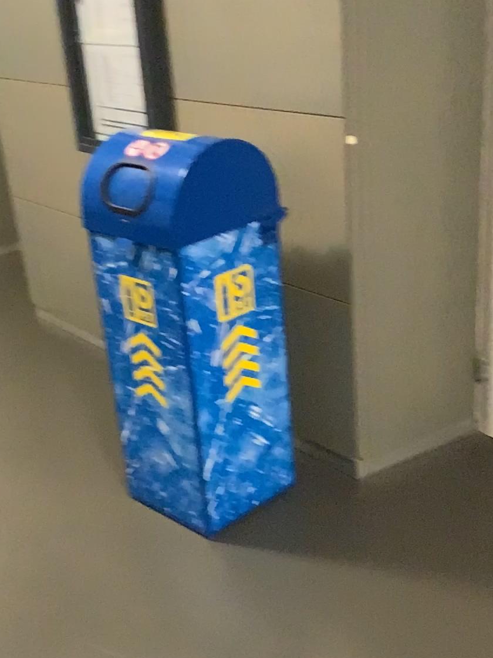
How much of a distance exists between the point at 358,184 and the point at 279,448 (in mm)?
785

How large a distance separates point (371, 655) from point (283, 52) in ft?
5.10

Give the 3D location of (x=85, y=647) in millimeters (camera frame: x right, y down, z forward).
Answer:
(-386, 763, 2218)

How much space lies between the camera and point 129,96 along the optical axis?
3.21 m

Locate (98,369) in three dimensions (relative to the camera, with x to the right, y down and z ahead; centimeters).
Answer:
(-60, 16, 379)

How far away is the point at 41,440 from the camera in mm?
3235

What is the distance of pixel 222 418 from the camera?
8.26ft

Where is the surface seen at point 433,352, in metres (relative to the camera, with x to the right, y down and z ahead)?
(0.56, 0.07, 2.82)

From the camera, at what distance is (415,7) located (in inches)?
95.0

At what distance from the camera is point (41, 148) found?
3.88 m

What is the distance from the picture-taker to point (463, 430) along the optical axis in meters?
3.00

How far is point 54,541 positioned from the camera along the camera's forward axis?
2.65 meters

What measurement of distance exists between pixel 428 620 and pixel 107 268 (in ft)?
4.02

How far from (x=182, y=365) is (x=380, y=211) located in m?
0.68

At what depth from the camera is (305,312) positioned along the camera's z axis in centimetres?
279

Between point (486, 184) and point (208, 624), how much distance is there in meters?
1.46

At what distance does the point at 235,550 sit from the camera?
2559 mm
